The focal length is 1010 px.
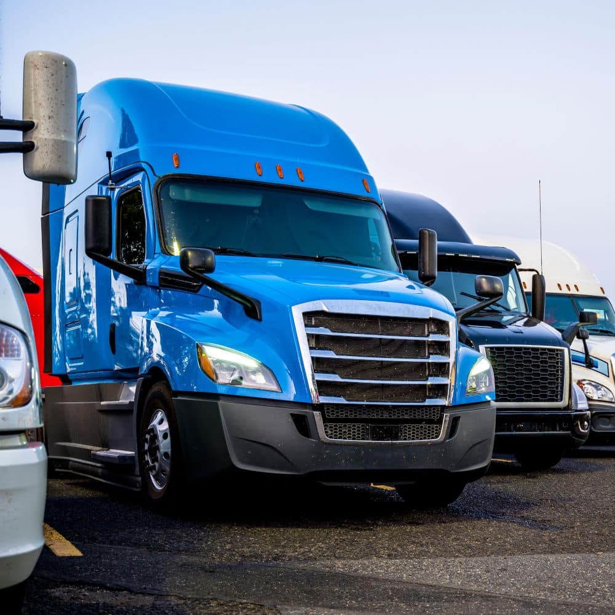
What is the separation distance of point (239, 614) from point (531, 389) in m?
7.48

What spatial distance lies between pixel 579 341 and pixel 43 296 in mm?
7462

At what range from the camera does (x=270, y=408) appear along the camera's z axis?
6.81 m

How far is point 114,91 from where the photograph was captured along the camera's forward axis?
9.05 meters

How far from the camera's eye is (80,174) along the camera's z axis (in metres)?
9.69

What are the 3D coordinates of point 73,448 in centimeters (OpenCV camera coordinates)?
(-214, 129, 923)

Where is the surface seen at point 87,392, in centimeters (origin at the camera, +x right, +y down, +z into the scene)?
(-194, 75, 892)

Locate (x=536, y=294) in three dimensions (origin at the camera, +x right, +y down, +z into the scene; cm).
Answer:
(285, -16, 1256)

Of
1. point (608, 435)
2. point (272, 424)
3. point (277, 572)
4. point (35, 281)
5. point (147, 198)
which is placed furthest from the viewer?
point (608, 435)

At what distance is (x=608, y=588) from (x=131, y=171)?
519 cm

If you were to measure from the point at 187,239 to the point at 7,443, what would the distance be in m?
4.69

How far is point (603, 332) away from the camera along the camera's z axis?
15.0 metres

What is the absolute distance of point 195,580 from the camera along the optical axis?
5148 millimetres

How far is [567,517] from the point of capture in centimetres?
783

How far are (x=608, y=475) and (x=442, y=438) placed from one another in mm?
4485

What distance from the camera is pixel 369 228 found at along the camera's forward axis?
352 inches

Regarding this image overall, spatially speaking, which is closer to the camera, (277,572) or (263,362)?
(277,572)

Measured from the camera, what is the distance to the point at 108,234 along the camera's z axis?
7.88 meters

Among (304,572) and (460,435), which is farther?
(460,435)

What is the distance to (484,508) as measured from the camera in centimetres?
834

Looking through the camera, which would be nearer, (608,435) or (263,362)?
(263,362)

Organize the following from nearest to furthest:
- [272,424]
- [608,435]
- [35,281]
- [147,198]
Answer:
[272,424]
[147,198]
[35,281]
[608,435]

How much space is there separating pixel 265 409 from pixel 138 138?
2.94 metres
